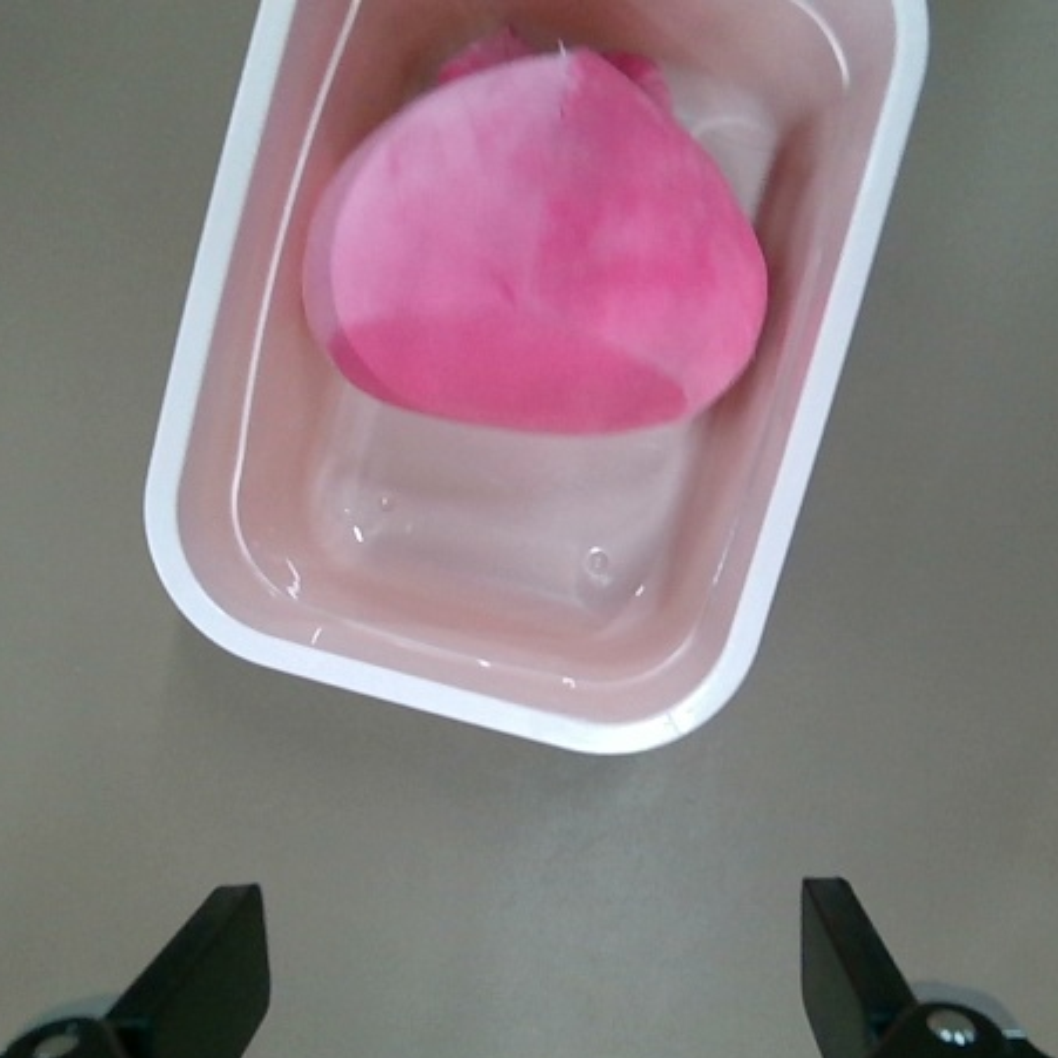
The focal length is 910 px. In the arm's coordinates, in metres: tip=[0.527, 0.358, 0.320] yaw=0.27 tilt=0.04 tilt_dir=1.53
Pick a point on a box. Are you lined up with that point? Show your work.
Box: pixel (550, 587)
Spot straight below the gripper: (558, 661)
Offset right in the image ~ -0.005 m
Offset up in the image ~ 0.026 m
Image right, in the arm's axes = (cos(yaw), sin(yaw)) = (cos(0.27), sin(0.27)) = (0.964, 0.267)
Image up, in the arm's axes = (-sin(yaw), cos(yaw)) = (-0.267, 0.964)
Move = offset right * image right + offset up * image up = -0.005 * (0.964, 0.267) + 0.026 * (-0.267, 0.964) = (-0.012, 0.024) m
Target = tip + move = (0.527, 0.358) + (-0.012, 0.024) = (0.515, 0.382) m
Distance to move = sqrt((-0.012)**2 + 0.024**2) = 0.027 m
Lined up (within 0.02 m)? 0.027 >= 0.02, so no
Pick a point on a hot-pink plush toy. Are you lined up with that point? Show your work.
Hot-pink plush toy: pixel (533, 256)
Spot straight below the gripper: (558, 661)
Offset right in the image ~ -0.005 m
Offset up in the image ~ 0.158 m
Image right, in the arm's axes = (cos(yaw), sin(yaw)) = (cos(0.27), sin(0.27)) = (0.964, 0.267)
Image up, in the arm's axes = (-sin(yaw), cos(yaw)) = (-0.267, 0.964)
Move = offset right * image right + offset up * image up = -0.005 * (0.964, 0.267) + 0.158 * (-0.267, 0.964) = (-0.047, 0.151) m
Target = tip + move = (0.527, 0.358) + (-0.047, 0.151) = (0.480, 0.509) m
Distance to move = sqrt((-0.047)**2 + 0.151**2) = 0.158 m
Lined up (within 0.02 m)? 0.158 >= 0.02, so no
